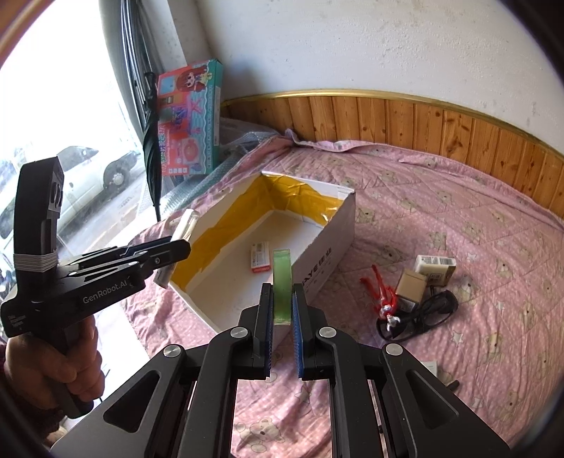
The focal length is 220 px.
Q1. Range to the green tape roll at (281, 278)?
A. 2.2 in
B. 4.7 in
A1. B.

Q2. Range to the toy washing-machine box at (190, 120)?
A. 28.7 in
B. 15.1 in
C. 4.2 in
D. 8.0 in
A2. A.

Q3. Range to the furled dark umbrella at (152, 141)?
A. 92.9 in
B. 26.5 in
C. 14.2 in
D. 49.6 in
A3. B.

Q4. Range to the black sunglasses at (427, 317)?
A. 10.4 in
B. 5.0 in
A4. A.

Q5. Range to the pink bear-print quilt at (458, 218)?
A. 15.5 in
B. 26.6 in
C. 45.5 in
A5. A.

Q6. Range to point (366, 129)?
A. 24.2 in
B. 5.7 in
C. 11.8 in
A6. A.

